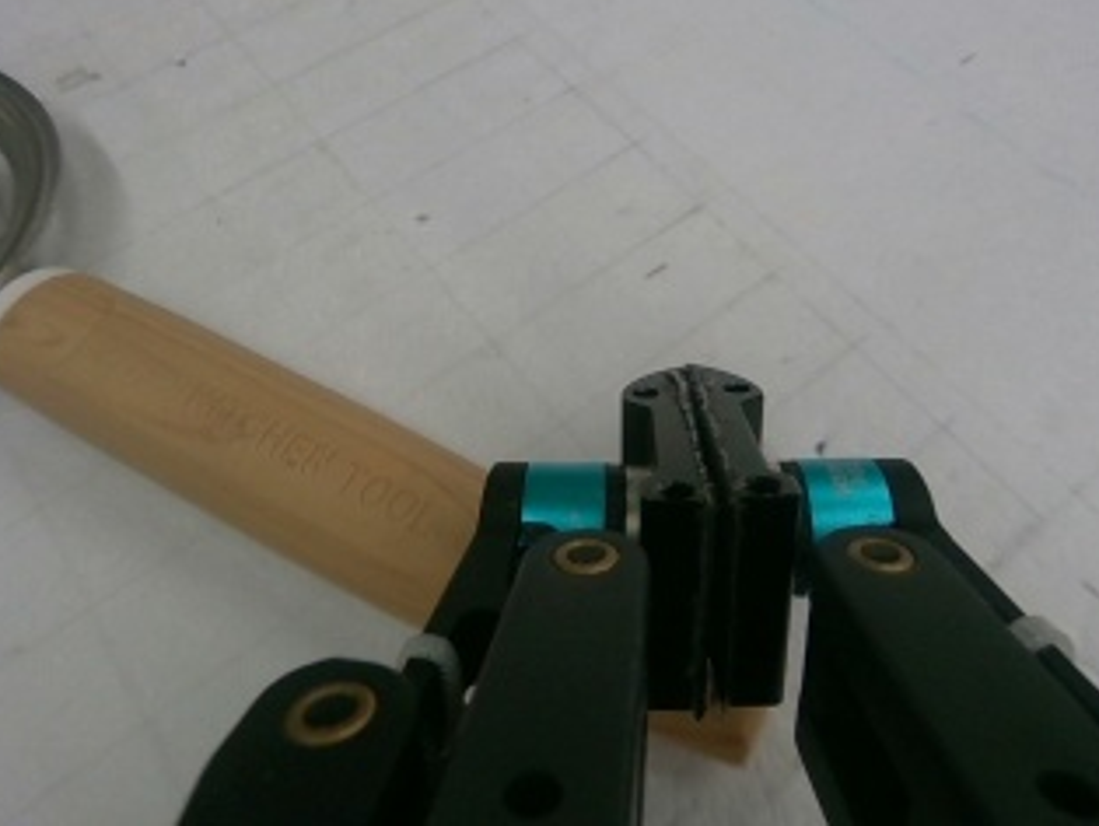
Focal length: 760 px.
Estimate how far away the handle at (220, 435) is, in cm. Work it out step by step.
True size ≈ 2.2 cm
Endpoints: (189, 494), (262, 359)
Apparent size = sqrt((262 - 189)^2 + (494 - 359)^2) = 153 px
Distance from the camera = focal length * true size / apparent size = 760 * 2.2 / 153 = 10.9 cm
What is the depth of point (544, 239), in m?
0.137
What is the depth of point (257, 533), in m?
0.107
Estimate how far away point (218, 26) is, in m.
0.163
